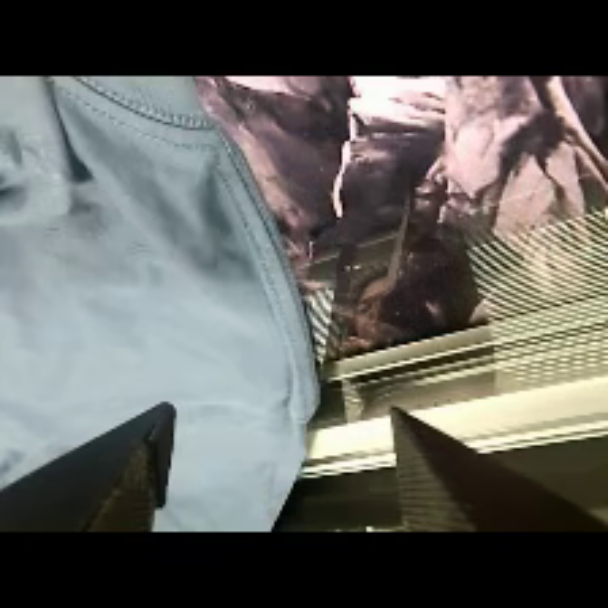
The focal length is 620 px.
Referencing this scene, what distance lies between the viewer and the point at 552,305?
25.9 centimetres

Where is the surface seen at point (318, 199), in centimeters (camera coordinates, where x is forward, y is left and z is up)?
(23.4, -2.1, 5.2)

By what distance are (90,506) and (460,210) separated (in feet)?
0.551

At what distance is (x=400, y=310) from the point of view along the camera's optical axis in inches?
10.70

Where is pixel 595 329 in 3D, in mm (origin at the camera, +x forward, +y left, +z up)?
(266, -141, 3)

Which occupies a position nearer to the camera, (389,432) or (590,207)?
(590,207)

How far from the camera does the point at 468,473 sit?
14.3cm

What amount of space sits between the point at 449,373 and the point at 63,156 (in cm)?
19.6

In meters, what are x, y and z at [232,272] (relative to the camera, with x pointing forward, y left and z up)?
(0.264, 0.014, 0.028)

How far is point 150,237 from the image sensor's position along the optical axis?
255mm

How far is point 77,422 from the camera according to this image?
1.215 feet

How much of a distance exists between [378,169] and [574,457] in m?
0.173

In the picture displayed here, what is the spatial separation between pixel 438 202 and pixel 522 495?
0.419 ft

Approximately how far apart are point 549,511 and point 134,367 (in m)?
0.235

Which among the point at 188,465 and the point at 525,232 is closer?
the point at 525,232

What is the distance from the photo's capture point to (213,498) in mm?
396

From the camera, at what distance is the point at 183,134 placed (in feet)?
0.721

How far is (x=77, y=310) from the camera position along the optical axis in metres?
0.295

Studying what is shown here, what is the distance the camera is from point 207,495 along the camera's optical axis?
1.303 feet

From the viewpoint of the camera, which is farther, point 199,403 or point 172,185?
point 199,403

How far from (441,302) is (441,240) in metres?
0.034
